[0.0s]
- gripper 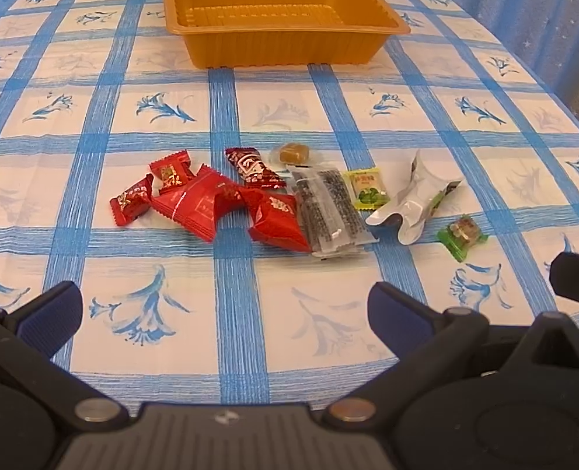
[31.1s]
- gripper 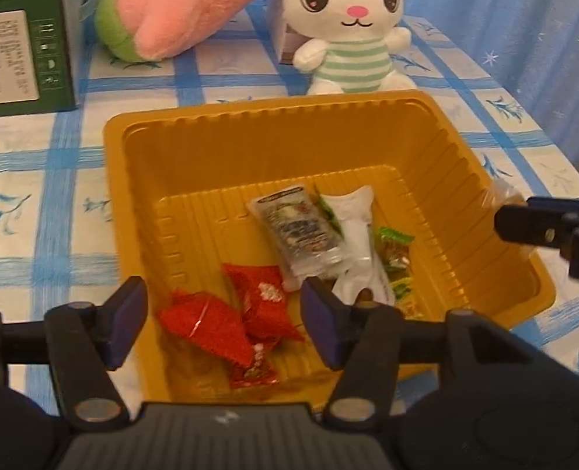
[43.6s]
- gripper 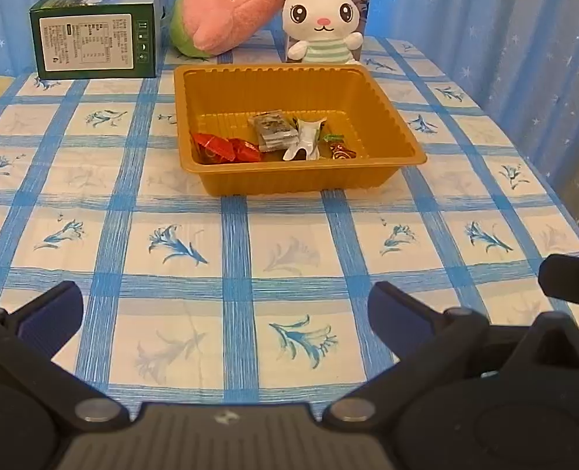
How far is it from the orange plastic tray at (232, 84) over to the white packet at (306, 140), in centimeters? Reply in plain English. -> That's roughly 13.1 cm.
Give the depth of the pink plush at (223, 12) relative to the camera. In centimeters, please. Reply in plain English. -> Approximately 63.7 cm.
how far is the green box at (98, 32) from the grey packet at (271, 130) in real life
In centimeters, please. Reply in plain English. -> It's about 32.2 cm.
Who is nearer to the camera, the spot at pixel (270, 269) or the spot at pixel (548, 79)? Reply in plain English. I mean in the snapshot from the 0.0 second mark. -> Closer: the spot at pixel (270, 269)
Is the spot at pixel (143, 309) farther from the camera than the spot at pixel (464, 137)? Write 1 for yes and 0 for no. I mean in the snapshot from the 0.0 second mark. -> 0
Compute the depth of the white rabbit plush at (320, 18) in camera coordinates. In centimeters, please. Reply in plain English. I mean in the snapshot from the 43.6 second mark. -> Its depth is about 59.9 cm.
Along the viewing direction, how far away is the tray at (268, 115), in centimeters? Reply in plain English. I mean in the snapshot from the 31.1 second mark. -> That's 30.6 cm.
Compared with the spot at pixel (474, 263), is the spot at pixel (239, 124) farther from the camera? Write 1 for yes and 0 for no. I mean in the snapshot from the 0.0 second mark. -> 1
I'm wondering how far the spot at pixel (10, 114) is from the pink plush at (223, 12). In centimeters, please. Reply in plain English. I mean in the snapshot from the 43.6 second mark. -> It comes to 37.6 cm.
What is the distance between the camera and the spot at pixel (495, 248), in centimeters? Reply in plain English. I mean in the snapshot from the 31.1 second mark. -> 30.3 cm.
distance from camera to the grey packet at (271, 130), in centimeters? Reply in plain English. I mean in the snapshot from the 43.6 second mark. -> 51.1 cm from the camera.
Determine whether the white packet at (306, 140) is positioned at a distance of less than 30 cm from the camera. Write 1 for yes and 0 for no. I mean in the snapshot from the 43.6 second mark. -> 0
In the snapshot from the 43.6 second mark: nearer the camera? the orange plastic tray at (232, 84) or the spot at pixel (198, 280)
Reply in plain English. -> The spot at pixel (198, 280) is in front.
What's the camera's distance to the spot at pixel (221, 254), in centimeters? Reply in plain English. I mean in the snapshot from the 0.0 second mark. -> I'd say 30.1 cm.
